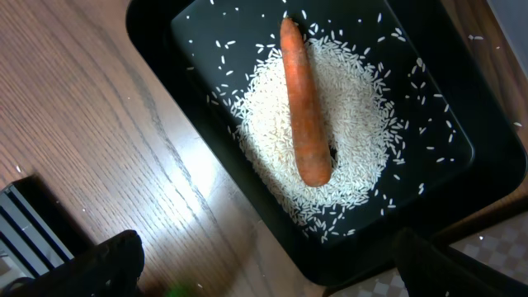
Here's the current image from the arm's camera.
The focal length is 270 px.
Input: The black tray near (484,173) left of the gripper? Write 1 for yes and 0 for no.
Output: 0
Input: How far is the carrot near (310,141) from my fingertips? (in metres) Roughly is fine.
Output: Approximately 0.13 m.
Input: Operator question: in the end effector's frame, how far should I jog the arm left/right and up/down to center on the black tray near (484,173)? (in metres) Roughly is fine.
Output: It's 0.18 m to the right and 0.04 m down.
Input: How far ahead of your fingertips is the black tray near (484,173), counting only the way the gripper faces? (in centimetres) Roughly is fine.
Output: 12 cm ahead.
